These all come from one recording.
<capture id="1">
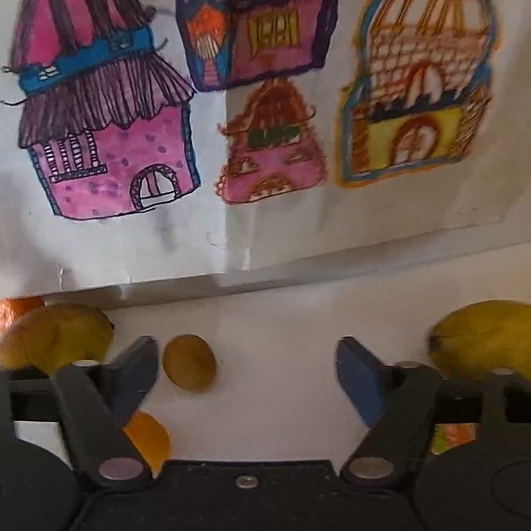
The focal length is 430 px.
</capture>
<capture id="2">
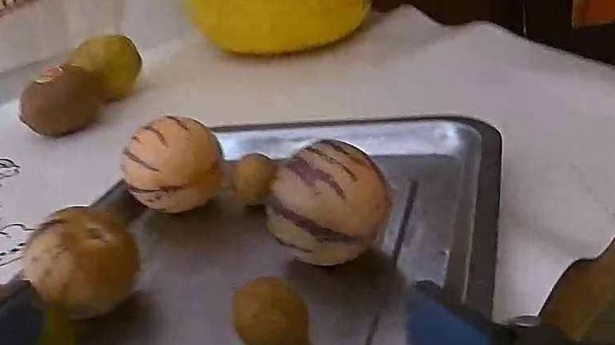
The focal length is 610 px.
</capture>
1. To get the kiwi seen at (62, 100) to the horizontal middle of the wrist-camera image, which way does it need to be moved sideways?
Right
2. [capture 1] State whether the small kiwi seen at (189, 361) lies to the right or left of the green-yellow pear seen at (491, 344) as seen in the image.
Left
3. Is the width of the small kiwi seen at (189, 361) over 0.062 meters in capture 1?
Nope
